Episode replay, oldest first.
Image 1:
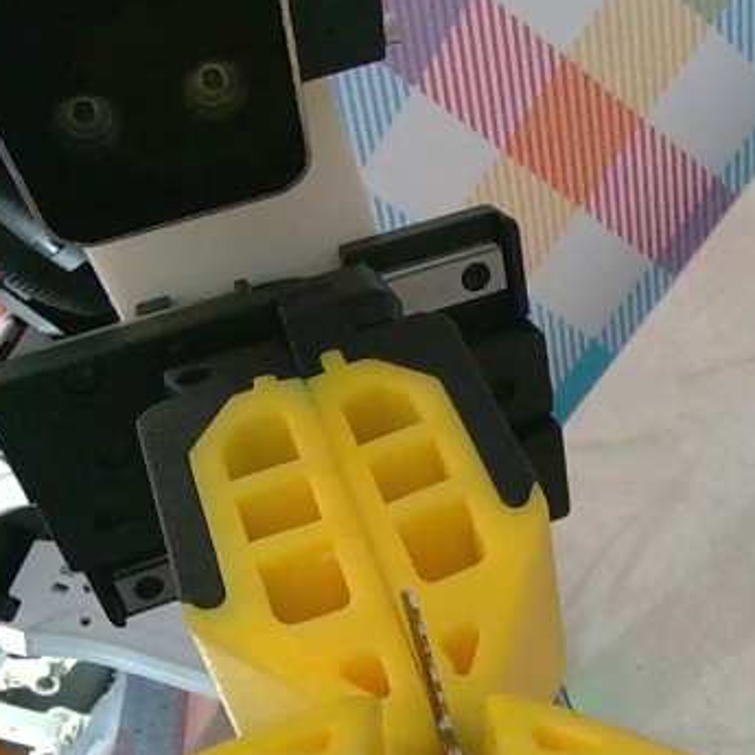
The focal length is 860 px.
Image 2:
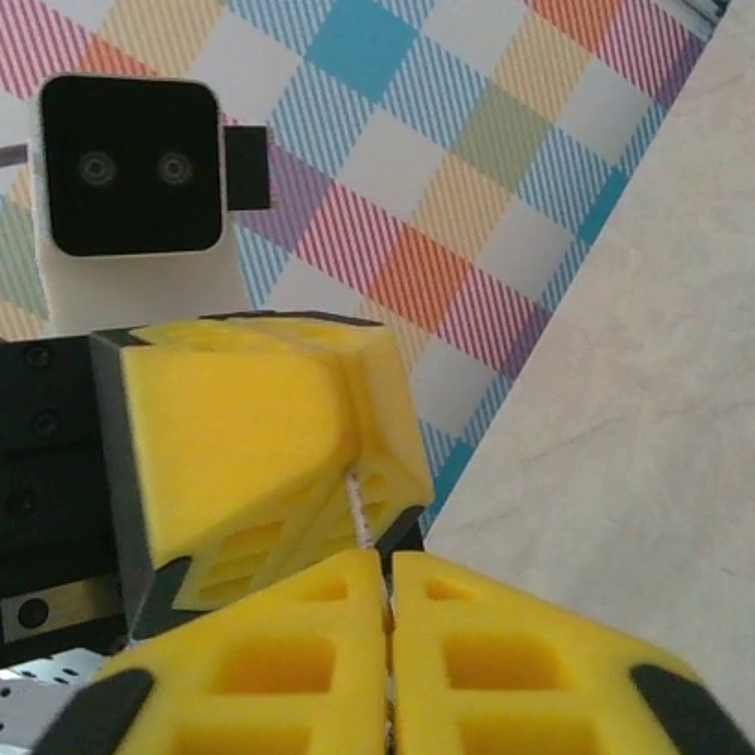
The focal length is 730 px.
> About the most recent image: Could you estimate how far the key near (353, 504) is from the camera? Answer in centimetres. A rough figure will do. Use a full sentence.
Seen from the camera, the key near (353, 504) lies at a depth of 11 centimeters.
